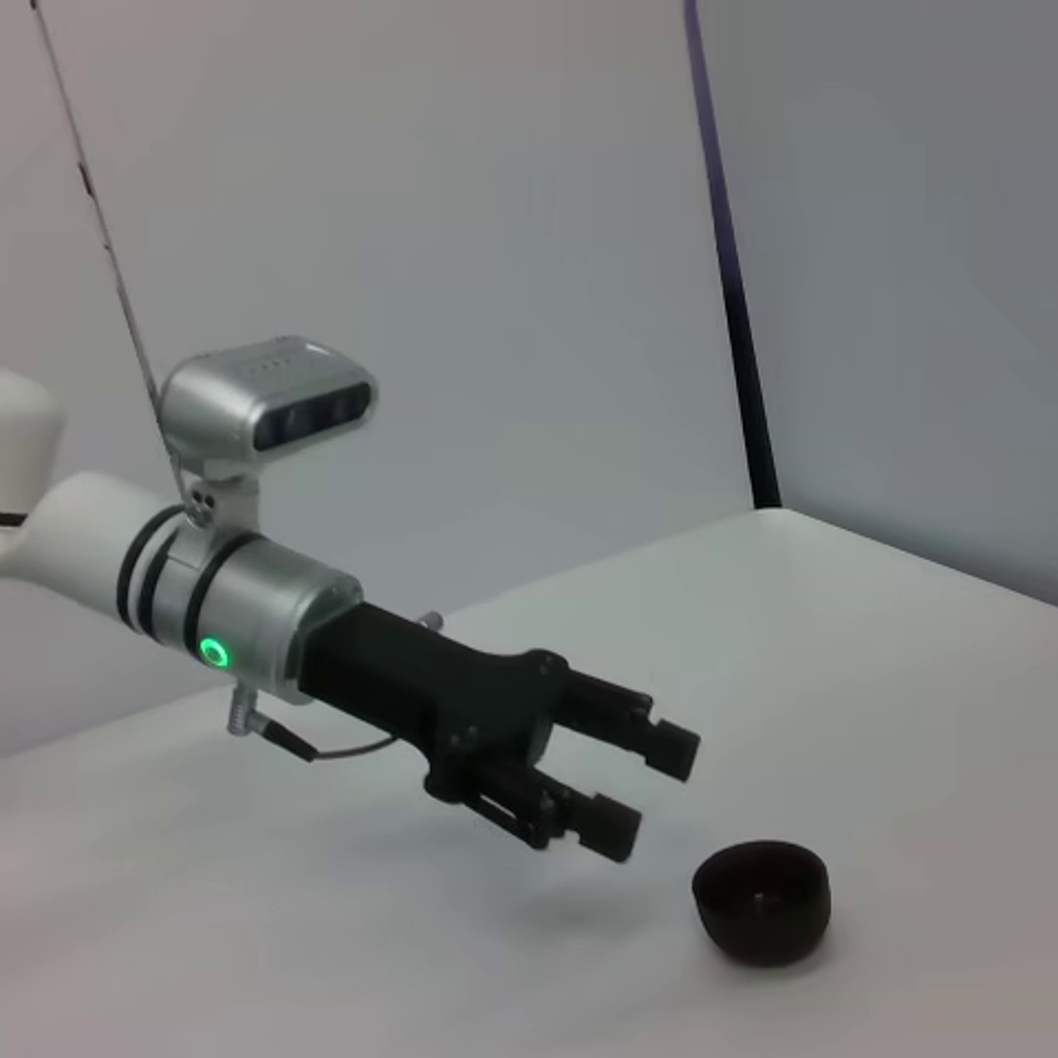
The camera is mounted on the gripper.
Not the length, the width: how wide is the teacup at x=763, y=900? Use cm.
4.8 cm
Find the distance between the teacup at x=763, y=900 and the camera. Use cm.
51.1 cm
